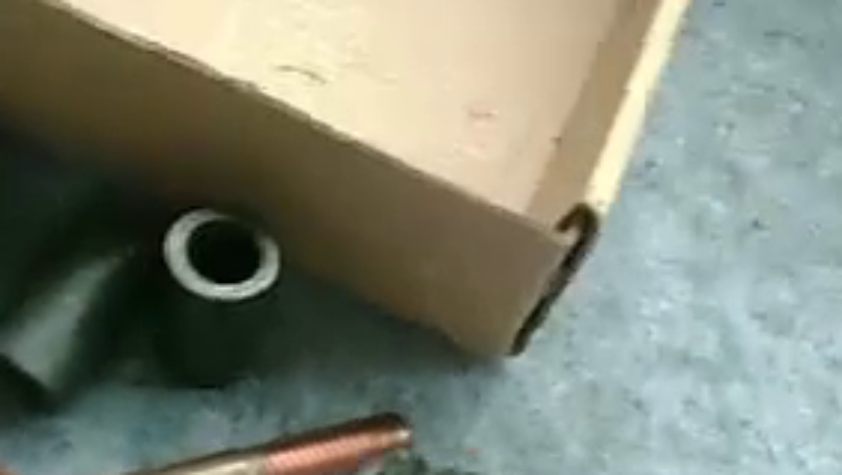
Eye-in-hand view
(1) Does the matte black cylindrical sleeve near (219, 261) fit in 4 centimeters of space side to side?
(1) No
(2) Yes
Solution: 2
